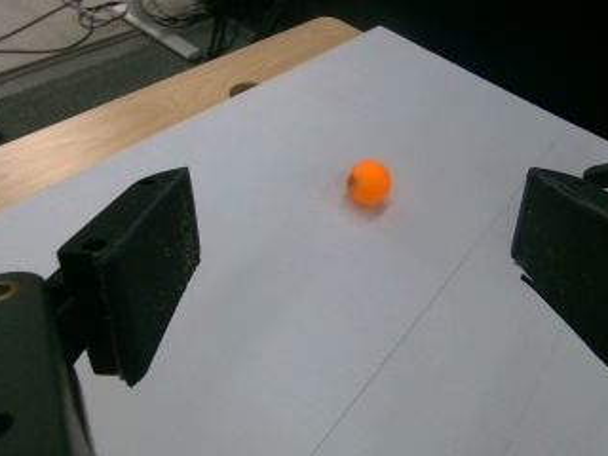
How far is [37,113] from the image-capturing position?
146.5cm

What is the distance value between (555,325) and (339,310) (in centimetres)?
17.6

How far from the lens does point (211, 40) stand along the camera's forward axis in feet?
6.151

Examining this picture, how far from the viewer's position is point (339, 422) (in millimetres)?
257

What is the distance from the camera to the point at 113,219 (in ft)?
0.262

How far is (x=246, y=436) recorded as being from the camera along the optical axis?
0.248 m

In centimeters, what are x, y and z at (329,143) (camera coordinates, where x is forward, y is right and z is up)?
(42.7, 2.7, 8.8)

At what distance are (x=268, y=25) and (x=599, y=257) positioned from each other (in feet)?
5.521

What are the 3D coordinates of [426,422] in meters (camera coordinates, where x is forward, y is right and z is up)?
(0.261, 0.079, -0.126)

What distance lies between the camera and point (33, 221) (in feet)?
1.093

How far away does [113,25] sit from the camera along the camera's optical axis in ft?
6.213

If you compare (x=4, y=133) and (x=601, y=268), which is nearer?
(x=601, y=268)

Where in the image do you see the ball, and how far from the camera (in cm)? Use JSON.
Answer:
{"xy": [369, 181], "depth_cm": 35.1}

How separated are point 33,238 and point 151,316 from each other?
0.977 ft

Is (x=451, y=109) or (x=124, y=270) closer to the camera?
(x=124, y=270)

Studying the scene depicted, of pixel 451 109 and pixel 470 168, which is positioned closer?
pixel 470 168

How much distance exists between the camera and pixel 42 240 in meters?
0.323

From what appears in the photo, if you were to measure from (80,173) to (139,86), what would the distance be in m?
1.415
